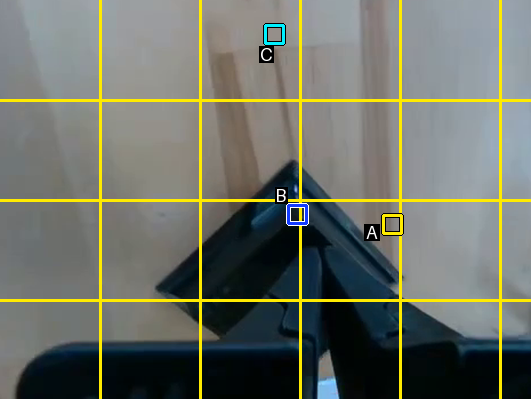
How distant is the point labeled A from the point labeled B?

About 4.3 centimeters.

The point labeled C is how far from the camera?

About 10.7 centimeters.

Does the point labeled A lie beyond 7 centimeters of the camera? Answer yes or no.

Yes.

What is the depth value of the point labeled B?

About 11.2 centimeters.

